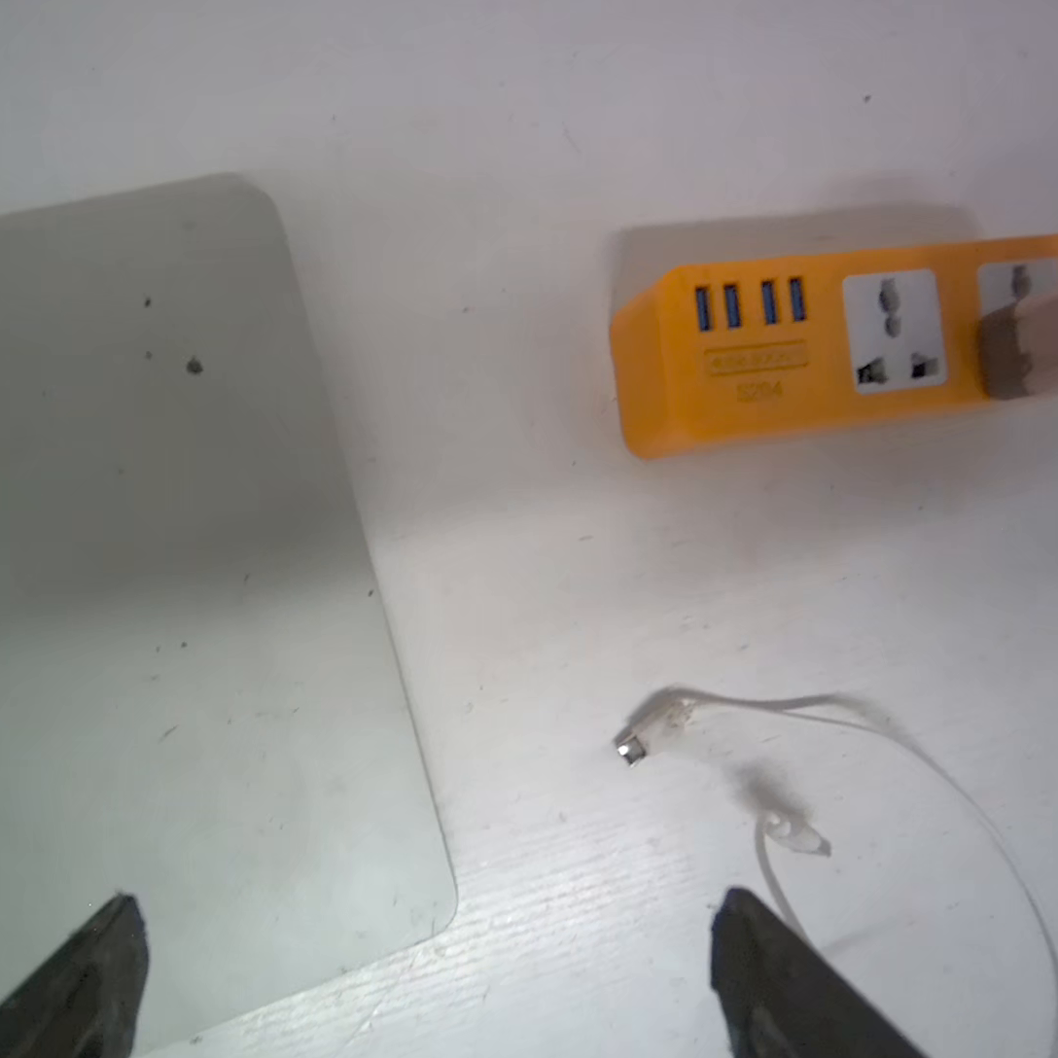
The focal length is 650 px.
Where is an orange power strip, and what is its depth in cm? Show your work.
Pixel: (792, 343)
Endpoints: (844, 253), (870, 422)
Apparent span = √((870 - 844)² + (422 - 253)²) = 171 px
True span ≈ 4.9 cm
Distance = focal length · true span / apparent span = 650 · 4.9 / 171 = 18.6 cm
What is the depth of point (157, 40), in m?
0.198
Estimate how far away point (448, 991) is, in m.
0.207
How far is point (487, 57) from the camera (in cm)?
21.4
